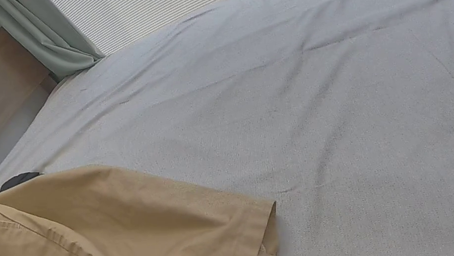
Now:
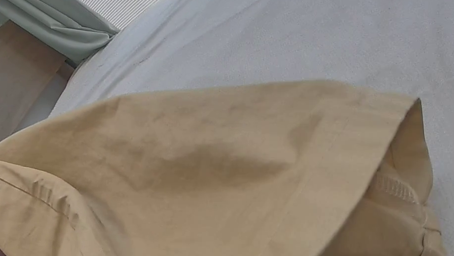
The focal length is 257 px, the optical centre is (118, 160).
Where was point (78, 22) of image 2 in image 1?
[67, 42]
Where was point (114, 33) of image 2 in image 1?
[99, 57]
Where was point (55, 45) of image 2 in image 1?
[43, 60]
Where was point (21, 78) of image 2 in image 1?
[6, 86]
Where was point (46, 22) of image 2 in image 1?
[38, 37]
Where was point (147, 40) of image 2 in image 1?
[129, 81]
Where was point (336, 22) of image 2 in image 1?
[266, 121]
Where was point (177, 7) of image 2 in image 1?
[159, 55]
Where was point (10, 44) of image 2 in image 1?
[0, 52]
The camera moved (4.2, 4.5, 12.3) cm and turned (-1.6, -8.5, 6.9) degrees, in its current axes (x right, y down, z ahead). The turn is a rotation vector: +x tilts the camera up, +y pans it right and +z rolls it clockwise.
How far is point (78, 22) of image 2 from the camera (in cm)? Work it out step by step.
Match in image 1: (67, 42)
Lens distortion: too large to triangulate
Estimated depth ≈ 117.0 cm
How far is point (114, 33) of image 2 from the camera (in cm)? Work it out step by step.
Match in image 1: (99, 57)
Lens distortion: too large to triangulate
Estimated depth ≈ 121.3 cm
